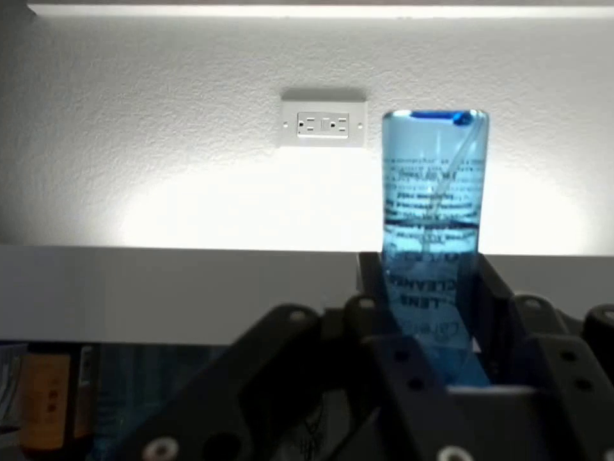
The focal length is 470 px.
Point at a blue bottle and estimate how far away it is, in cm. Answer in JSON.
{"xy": [433, 173], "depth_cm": 14.3}
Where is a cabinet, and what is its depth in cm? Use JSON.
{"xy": [113, 294], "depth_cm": 28.2}
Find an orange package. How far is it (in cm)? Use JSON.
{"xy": [45, 401], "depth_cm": 29.2}
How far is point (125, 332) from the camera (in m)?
0.281
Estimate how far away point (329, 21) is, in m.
0.619
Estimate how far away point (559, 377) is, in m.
0.090
